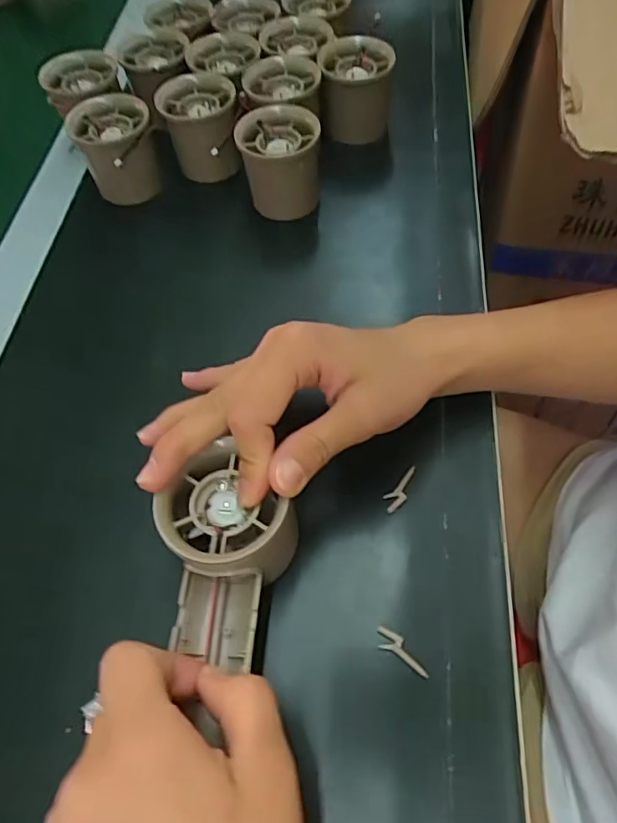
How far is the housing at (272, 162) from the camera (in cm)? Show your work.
Edge pixels: (278, 104), (279, 221)
Actual size ≈ 8.3 cm
Size in the image = √((279 − 278)² + (221 − 104)²) = 117 px
Focal length ≈ 560 px
Distance from the camera = focal length × actual size / size in the image = 560 × 8.3 / 117 = 39.7 cm
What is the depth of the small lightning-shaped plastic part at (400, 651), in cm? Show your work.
Edge pixels: (378, 626), (429, 678)
Actual size ≈ 3.3 cm
Size in the image = √((429 − 378)² + (678 − 626)²) = 73 px
Distance from the camera = focal length × actual size / size in the image = 560 × 3.3 / 73 = 25.3 cm
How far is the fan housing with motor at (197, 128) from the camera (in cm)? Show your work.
Edge pixels: (199, 72), (199, 183)
Actual size ≈ 8.2 cm
Size in the image = 183 − 72 = 111 px
Distance from the camera = focal length × actual size / size in the image = 560 × 8.2 / 111 = 41.4 cm
